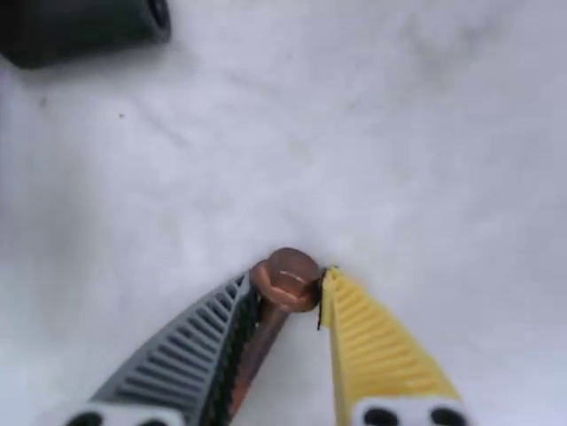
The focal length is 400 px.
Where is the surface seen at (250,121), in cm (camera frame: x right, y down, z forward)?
(-1.0, -2.9, 12.7)

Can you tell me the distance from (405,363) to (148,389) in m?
0.056

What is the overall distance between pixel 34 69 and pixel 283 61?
0.082 m

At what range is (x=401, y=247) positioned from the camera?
0.449 ft

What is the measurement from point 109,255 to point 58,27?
79 millimetres

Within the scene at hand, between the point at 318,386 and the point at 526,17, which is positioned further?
the point at 318,386

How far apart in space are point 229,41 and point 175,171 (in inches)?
1.82

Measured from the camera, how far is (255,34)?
0.118 meters

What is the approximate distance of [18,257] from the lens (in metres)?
0.158

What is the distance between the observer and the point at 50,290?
0.531 ft

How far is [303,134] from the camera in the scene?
0.416 feet

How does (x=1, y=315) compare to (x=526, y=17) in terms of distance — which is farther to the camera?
(x=1, y=315)

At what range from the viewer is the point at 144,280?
6.09 inches

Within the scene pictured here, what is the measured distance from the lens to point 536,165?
0.122m

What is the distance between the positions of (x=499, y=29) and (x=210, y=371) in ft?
0.388

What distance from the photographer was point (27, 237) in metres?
0.154

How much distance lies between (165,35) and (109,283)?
95 millimetres

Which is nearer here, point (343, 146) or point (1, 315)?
point (343, 146)

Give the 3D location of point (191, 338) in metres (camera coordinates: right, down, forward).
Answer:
(-0.022, 0.031, 0.098)

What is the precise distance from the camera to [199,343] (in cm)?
9.6

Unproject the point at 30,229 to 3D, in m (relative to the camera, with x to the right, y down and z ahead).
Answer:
(-0.096, 0.006, 0.152)
